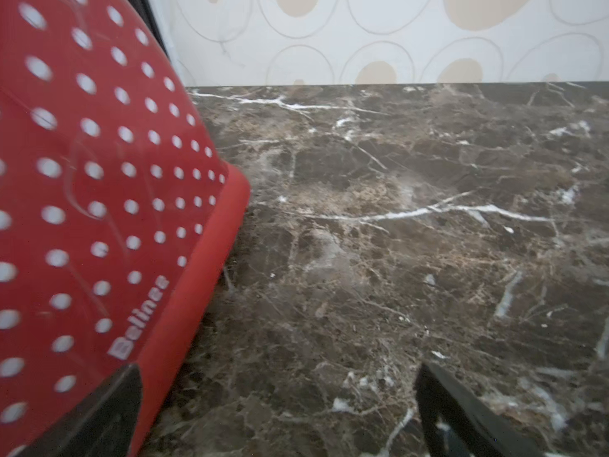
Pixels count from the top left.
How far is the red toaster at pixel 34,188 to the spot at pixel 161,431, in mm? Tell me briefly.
Just about 145 millimeters.
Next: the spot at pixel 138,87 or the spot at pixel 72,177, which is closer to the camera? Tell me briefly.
The spot at pixel 72,177 is closest.
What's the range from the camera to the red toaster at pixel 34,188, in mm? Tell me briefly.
Somewhere near 94 millimeters.
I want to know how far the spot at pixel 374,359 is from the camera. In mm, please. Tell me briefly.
It's about 186 millimeters away.
